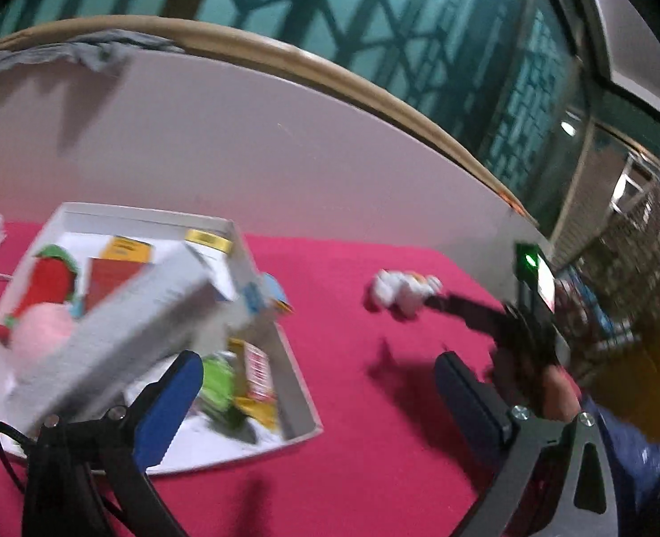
What depth would a depth sensor at the camera report for the white box at pixel column 272, row 343, in inches? Round it. Answer in JSON. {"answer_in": 9}
Estimate how far from the lens the spot at pixel column 221, row 496 is. Report lengths in inches. Round it. Answer in JSON. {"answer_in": 5}
From where the camera is, is the spot at pixel column 224, row 492 the more distant one compared to the spot at pixel column 252, row 362? Answer in JSON. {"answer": false}
How far away does the spot at pixel column 428, row 61 sit from the point where this was shot, in inches? Round it. Answer in JSON. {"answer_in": 25}
